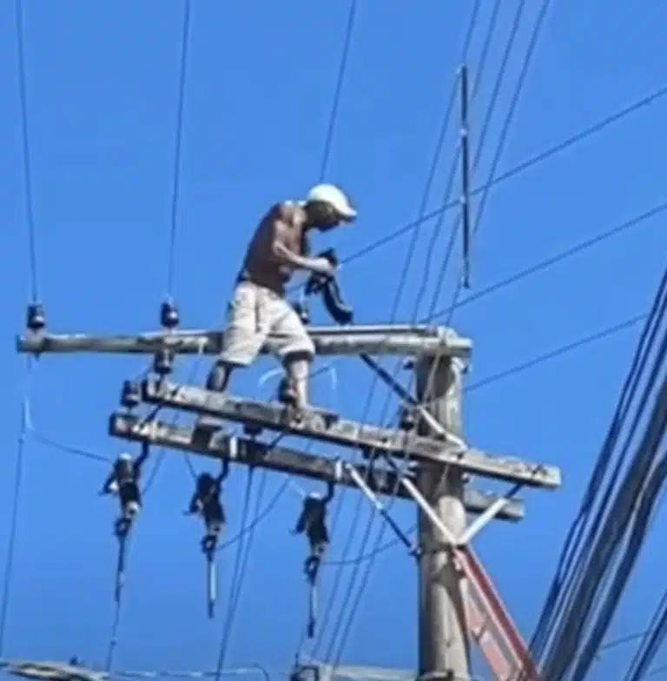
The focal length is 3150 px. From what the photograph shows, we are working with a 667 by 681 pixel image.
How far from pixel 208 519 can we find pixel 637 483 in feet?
26.8

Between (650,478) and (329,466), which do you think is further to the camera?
(329,466)

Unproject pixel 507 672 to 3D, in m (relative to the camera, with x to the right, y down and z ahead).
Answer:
(1.09, 2.07, 19.66)

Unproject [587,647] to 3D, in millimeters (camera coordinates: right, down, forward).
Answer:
(1149, 1388, 14242)

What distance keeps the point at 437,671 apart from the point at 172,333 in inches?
116

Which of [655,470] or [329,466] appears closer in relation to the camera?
[655,470]

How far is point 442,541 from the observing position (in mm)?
20188

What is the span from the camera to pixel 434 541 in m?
20.2

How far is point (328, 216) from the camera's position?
20.1m

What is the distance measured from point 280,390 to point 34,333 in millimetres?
2068

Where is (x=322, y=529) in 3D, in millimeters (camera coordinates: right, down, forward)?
(-71, 1240, 20672)

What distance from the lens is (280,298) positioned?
66.8 ft

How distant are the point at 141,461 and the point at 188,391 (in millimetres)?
1393

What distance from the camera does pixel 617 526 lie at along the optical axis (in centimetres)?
1324

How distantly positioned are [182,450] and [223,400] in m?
0.57

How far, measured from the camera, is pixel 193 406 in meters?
19.7

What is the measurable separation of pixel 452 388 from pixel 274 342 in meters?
1.20

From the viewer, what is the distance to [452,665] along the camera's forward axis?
19500 millimetres

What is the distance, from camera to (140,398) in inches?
770

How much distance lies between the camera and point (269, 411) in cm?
1970
